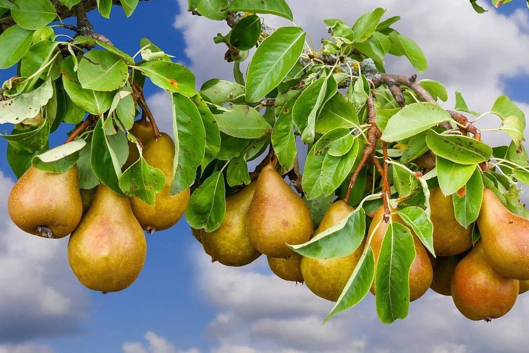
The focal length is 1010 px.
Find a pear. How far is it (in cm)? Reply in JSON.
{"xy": [108, 245], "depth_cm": 86.5}
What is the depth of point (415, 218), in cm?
85.9
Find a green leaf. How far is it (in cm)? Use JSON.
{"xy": [393, 273], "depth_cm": 85.5}
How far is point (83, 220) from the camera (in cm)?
89.6
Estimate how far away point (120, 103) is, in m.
0.864
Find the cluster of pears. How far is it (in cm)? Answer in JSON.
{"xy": [100, 215], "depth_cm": 87.6}
